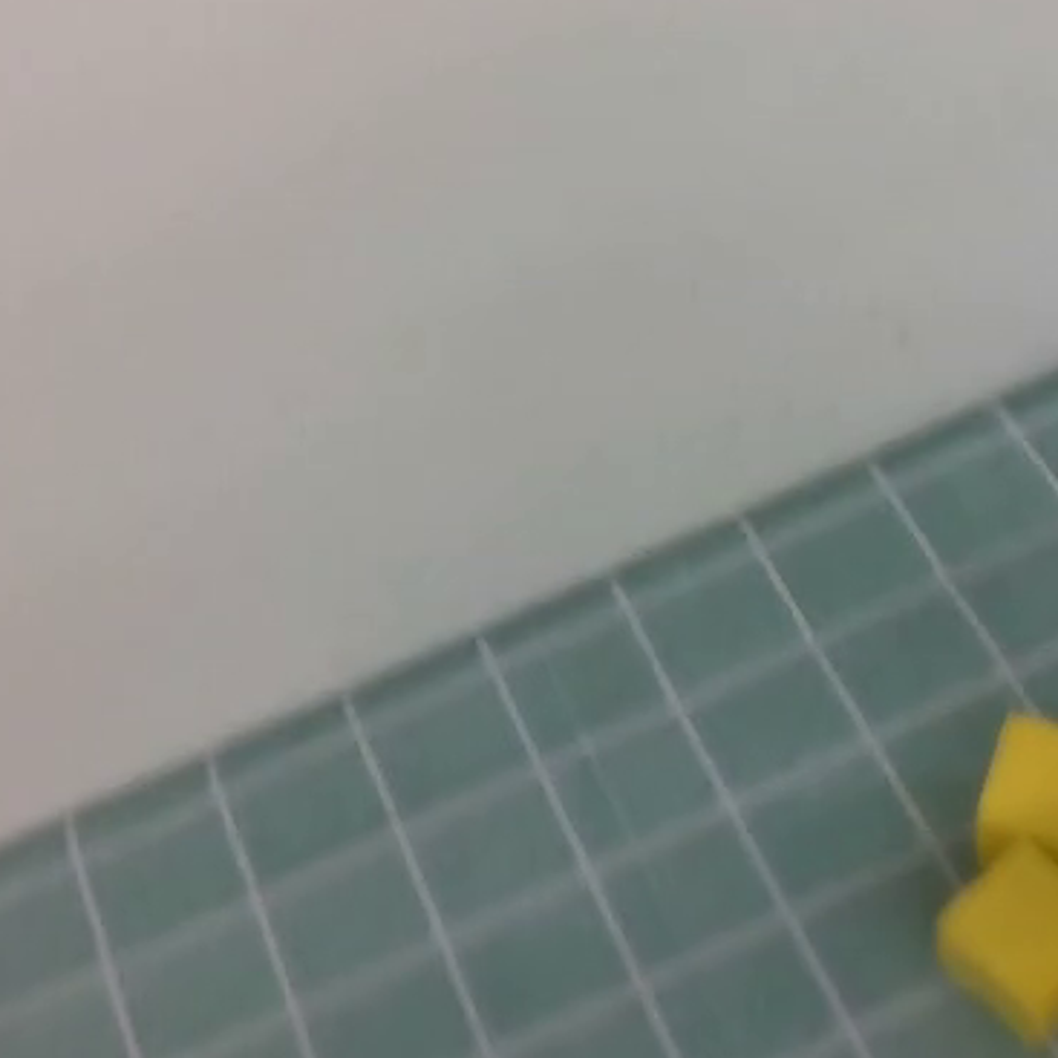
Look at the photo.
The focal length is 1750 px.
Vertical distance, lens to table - 49.1 cm
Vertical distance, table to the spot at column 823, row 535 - 0.0 cm
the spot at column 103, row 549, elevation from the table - 11.4 cm
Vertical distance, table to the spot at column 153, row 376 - 16.9 cm
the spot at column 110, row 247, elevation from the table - 21.4 cm
